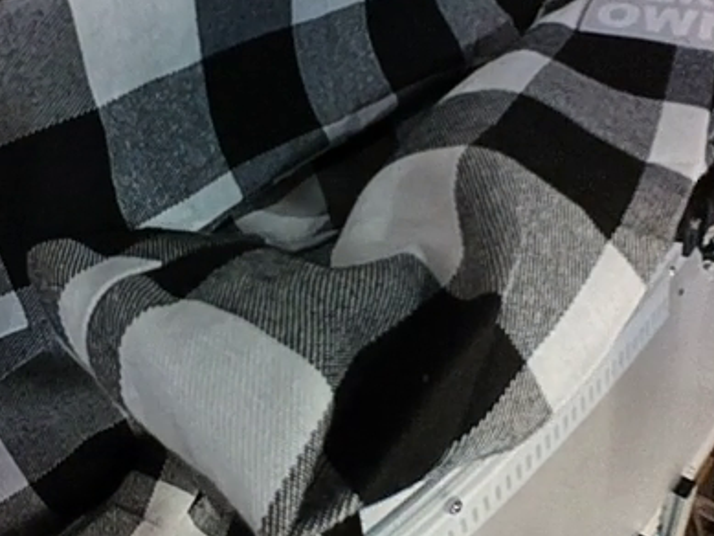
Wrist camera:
1. Tell me: point (x=15, y=32) or point (x=703, y=452), which is nearer the camera?
Point (x=15, y=32) is nearer.
2. In terms of depth, which comes first from the camera: point (x=252, y=140) or point (x=136, y=17)?
Point (x=136, y=17), by the look of it.
3. Give me the depth of point (x=87, y=186). Report lengths in mm.
About 164 mm from the camera.
4. Please verify whether the lens is less than 260 mm from point (x=112, y=320). Yes or no?
Yes.
5. What's the as-the-crow-flies distance from point (x=15, y=32) to point (x=136, y=17)? Report lengths in mm.
It's about 35 mm.
6. Depth to point (x=687, y=520), please. Report lengths in mm.
I'd say 802 mm.
7. Any idea how far point (x=252, y=140) is from point (x=112, y=320)? Report lengths in mm.
I get 91 mm.
